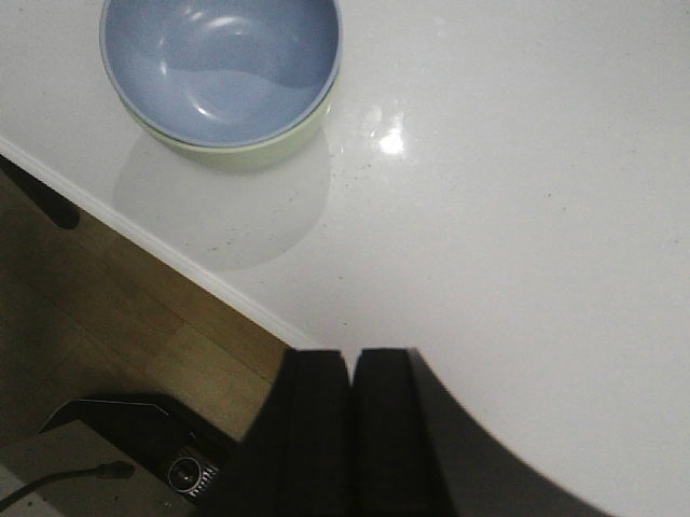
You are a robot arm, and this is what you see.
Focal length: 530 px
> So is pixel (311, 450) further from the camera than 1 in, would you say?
yes
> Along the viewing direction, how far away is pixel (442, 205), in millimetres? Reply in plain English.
The distance from the camera to pixel (442, 205) is 342 mm.
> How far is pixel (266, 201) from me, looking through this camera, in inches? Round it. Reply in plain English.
Seen from the camera, pixel (266, 201) lies at a depth of 13 in.
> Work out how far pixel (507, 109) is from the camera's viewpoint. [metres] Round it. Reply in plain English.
Pixel (507, 109) is at a depth of 0.37 m.
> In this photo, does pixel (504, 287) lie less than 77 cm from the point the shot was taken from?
yes
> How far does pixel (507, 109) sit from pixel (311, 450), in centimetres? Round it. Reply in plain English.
The distance from pixel (311, 450) to pixel (507, 109) is 34 cm.
